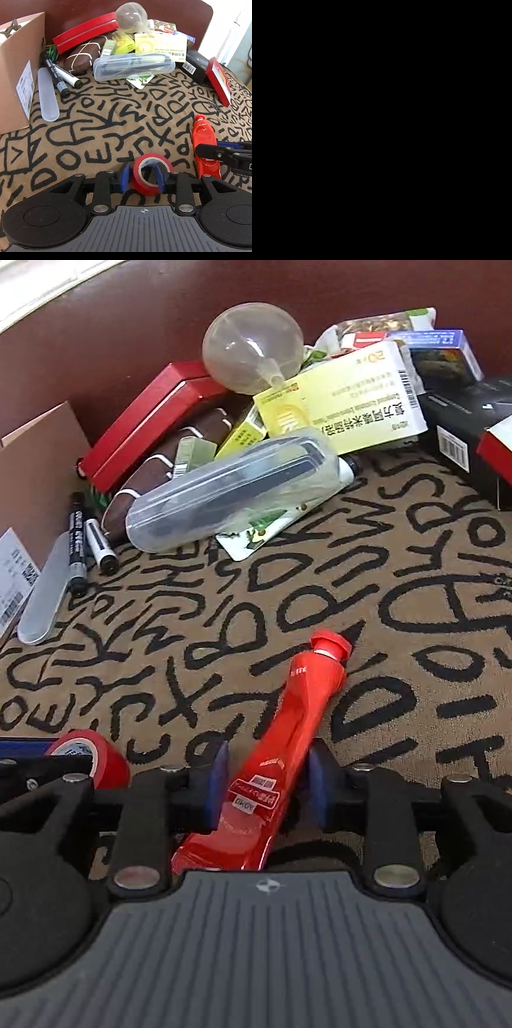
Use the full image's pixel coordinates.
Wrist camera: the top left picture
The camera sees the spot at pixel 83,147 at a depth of 0.170 m.
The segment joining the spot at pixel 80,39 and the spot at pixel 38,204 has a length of 0.297 m.
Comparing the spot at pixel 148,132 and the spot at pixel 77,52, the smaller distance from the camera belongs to the spot at pixel 148,132.
